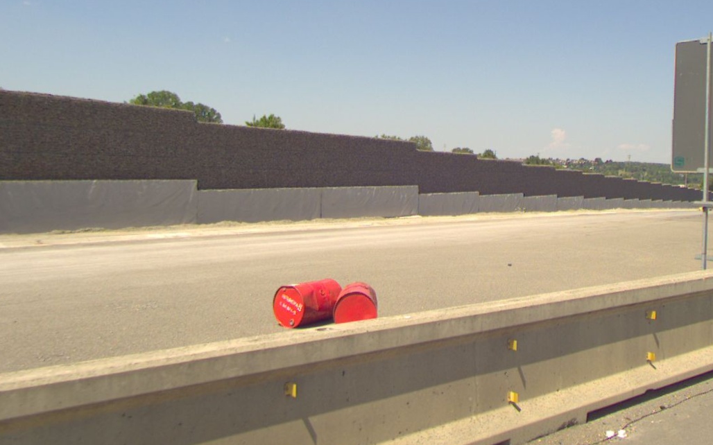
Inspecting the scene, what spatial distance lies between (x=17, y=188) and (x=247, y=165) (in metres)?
11.5

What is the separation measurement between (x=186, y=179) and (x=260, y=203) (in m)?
4.87

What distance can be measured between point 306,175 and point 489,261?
70.6ft

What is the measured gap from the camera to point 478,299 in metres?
12.0

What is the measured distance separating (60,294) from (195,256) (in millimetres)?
6296

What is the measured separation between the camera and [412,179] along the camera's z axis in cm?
4794

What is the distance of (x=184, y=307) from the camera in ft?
36.2

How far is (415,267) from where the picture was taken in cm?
1662

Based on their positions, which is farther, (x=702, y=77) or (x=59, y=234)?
(x=59, y=234)

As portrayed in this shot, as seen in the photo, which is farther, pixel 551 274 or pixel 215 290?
pixel 551 274

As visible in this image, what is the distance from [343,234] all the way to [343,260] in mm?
9181

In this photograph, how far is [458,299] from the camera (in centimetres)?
1199

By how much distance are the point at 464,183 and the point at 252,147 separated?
24.1 metres

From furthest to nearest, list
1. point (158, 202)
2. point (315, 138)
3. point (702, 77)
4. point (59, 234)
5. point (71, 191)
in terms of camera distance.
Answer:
point (315, 138)
point (158, 202)
point (71, 191)
point (59, 234)
point (702, 77)

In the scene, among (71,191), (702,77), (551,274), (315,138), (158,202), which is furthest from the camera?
(315,138)

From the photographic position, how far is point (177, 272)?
49.4 feet

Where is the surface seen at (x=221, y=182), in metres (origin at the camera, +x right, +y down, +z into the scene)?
(-6.34, -1.86, 33.41)

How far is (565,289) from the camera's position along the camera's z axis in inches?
533

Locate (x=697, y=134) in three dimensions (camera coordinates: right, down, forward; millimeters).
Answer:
(5311, -1306, 10238)

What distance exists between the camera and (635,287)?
13952mm

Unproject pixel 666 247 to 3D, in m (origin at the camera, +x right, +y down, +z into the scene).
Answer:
(11.13, 0.89, 23.89)

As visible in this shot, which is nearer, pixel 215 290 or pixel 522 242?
pixel 215 290

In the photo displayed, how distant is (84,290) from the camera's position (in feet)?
40.9
